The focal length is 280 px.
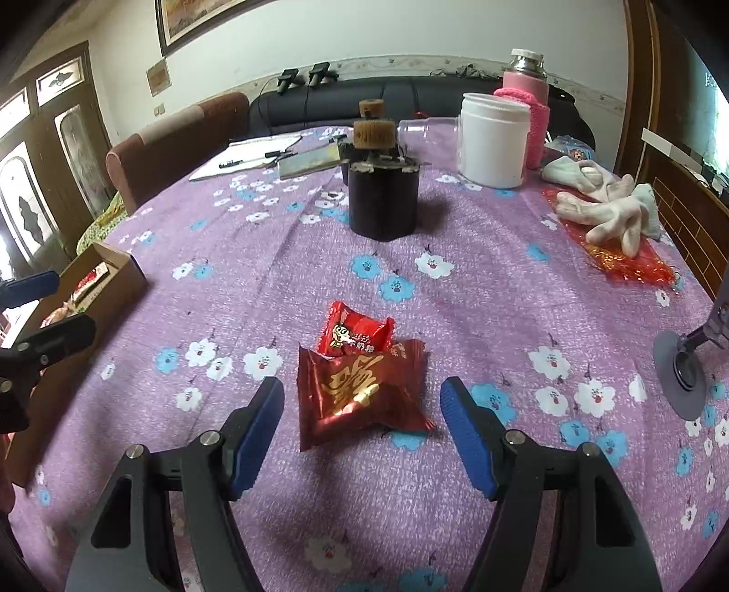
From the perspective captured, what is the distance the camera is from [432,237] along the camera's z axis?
216mm

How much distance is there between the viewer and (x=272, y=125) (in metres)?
1.254

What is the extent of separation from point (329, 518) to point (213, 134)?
1.783 meters

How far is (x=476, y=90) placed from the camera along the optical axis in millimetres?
925

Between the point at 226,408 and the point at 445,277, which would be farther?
the point at 445,277

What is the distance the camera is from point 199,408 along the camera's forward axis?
13.8 centimetres

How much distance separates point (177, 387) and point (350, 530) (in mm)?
135

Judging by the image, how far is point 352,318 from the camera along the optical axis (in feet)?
0.504

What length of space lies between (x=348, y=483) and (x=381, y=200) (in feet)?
0.603

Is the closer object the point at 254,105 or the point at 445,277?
the point at 445,277

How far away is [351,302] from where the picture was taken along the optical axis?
0.181 metres

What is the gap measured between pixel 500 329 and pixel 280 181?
1.090 ft

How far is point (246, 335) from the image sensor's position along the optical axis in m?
0.171

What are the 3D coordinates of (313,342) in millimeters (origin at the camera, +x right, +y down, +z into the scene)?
(-30, 21, 164)

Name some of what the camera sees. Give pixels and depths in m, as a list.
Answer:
- bright red candy (356, 334): 0.148 m
- purple flowered tablecloth (455, 318): 0.162 m
- dark red packet (359, 394): 0.114 m
- black canister (382, 200): 0.198 m

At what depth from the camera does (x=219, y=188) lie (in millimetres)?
374

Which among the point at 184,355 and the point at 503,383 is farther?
the point at 184,355

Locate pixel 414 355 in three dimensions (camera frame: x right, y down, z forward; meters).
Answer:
(0.026, 0.025, 0.138)
